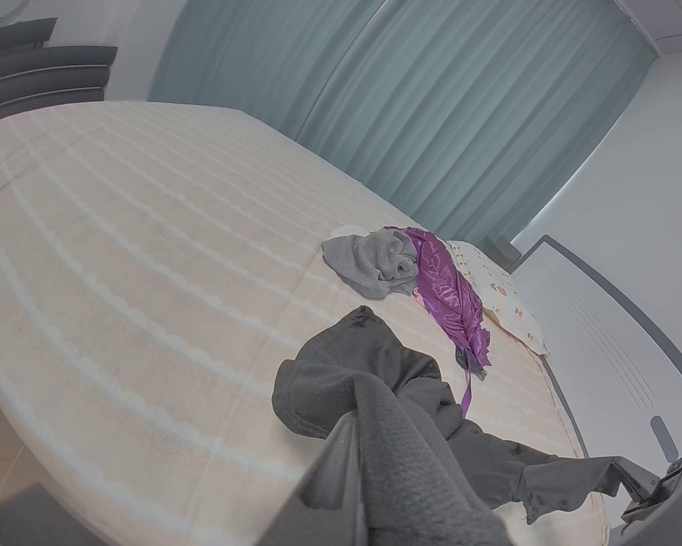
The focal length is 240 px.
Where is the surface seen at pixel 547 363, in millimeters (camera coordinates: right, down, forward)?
(839, 359, 714)

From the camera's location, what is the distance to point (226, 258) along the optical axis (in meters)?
0.358

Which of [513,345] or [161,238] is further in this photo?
[513,345]

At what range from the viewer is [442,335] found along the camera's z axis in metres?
0.515

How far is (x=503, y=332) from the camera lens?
2.483 feet

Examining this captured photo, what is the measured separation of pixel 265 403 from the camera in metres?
0.229

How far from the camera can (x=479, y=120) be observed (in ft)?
4.005

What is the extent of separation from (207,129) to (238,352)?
0.873 meters

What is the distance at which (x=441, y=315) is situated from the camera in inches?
21.58

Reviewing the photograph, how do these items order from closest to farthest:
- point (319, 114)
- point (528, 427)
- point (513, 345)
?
1. point (528, 427)
2. point (513, 345)
3. point (319, 114)

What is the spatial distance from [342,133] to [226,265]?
146.8cm

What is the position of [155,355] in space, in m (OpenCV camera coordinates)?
(-0.193, 0.080, 0.206)

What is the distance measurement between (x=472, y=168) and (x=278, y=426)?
5.602 feet

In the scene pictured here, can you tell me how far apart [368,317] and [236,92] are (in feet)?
6.455

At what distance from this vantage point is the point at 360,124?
1431 millimetres

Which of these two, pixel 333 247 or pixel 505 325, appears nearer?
pixel 333 247

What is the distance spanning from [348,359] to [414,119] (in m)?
1.559

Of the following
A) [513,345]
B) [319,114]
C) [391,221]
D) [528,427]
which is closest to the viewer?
[528,427]

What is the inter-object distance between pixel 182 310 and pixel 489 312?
89.4 centimetres

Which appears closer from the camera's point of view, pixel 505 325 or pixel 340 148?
pixel 505 325

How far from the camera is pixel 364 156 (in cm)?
152.2

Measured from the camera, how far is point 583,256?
0.821 m

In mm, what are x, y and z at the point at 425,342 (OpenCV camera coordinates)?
(171, 143, 456)
